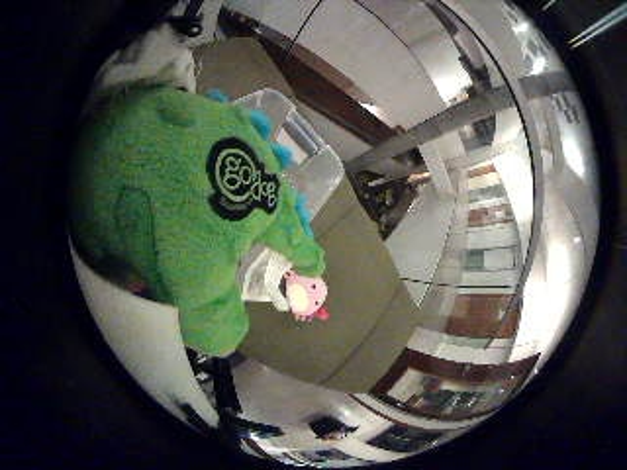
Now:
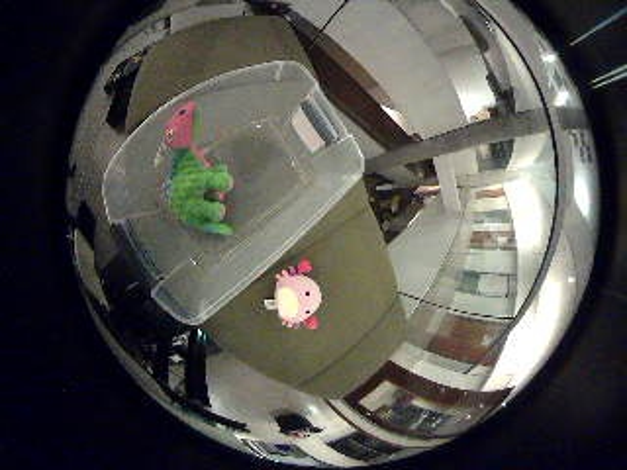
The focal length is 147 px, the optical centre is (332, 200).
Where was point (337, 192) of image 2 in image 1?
[324, 197]
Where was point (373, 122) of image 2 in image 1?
[355, 121]
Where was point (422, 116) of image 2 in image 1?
[402, 107]
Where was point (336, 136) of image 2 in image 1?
[316, 147]
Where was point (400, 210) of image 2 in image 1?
[395, 201]
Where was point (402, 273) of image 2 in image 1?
[403, 260]
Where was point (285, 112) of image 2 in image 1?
[269, 134]
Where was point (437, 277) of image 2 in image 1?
[441, 259]
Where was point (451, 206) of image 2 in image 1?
[444, 189]
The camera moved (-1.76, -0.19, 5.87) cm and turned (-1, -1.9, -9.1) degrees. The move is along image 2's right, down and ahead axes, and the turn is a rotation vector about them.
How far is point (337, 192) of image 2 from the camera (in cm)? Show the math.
Match in image 1: (324, 197)
Lens distortion: small
Without the rotation = (324, 197) rotated by (1, 1.9, 9.1) degrees = (330, 194)
Parallax in x = 330 - 337 = -7 px, too small to triangulate
Estimated depth ≈ 27.7 cm
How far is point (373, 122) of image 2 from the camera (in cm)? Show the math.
Match in image 1: (355, 121)
Lens distortion: too large to triangulate
Estimated depth ≈ 445.8 cm
